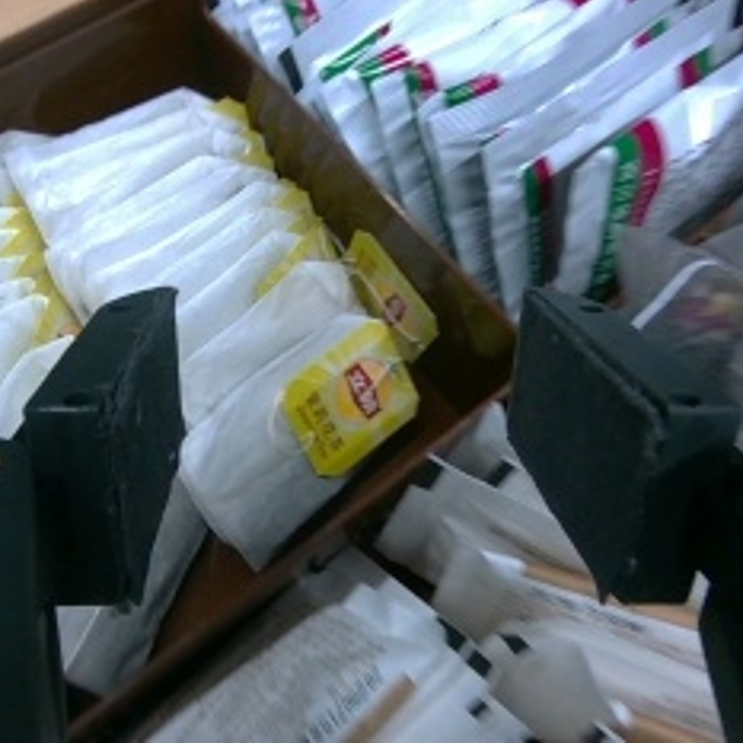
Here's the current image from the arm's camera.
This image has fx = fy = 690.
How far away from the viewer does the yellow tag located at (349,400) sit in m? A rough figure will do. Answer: 0.16
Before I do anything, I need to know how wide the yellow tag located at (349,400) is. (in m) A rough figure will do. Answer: 0.03
